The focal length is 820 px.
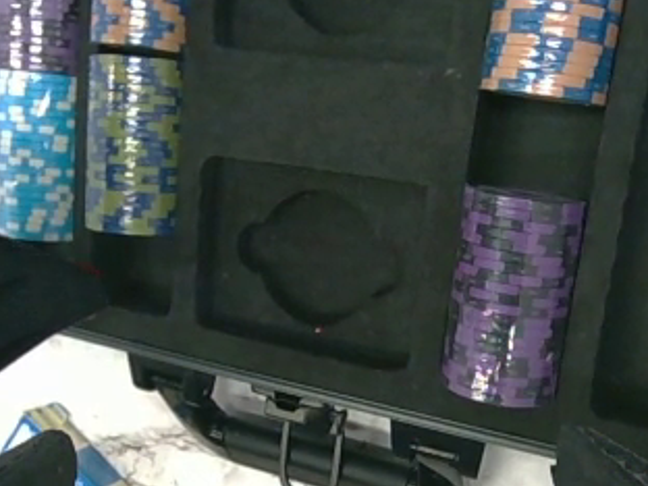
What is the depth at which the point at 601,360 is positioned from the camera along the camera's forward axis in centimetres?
26.8

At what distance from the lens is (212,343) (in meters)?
0.324

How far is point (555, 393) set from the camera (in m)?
0.266

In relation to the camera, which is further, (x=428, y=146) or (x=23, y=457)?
(x=428, y=146)

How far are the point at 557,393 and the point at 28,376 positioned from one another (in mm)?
298

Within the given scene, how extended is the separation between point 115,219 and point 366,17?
120 mm

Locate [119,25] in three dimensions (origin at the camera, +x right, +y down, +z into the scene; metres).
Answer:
(-0.074, -0.078, 0.308)

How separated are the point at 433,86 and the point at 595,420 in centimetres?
12.3

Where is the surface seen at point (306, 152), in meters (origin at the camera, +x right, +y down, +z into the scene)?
(-0.006, -0.032, 0.298)

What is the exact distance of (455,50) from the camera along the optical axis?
0.272 m

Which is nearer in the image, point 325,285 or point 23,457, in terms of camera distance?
point 23,457

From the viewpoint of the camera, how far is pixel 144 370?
0.347 meters

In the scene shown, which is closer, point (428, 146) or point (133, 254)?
point (428, 146)

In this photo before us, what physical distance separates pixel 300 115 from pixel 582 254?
11.0 cm

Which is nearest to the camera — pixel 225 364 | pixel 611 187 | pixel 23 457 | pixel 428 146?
pixel 23 457

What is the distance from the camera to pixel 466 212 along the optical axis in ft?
0.866

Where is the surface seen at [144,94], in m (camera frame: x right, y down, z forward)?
(-0.066, -0.054, 0.311)

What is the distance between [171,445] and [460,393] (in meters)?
0.194

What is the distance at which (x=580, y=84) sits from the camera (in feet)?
0.800

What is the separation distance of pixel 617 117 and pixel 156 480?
0.287 metres

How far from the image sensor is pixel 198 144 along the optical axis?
0.317 m

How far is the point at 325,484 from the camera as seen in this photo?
1.135ft

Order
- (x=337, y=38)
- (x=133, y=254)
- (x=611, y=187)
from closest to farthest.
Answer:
1. (x=611, y=187)
2. (x=337, y=38)
3. (x=133, y=254)
